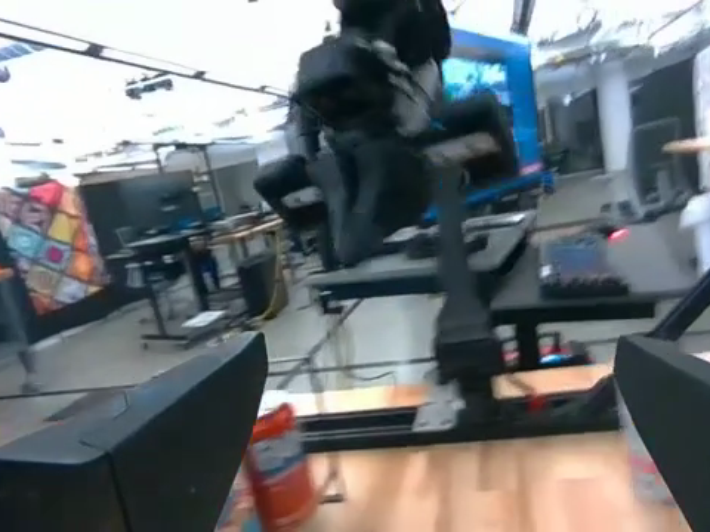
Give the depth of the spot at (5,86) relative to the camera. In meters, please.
4.798 meters
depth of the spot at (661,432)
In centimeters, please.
8.5 centimeters
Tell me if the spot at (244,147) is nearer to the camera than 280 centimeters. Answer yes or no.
no
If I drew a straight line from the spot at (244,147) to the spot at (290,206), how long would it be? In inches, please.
207.5 inches
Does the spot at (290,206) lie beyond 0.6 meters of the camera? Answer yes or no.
no
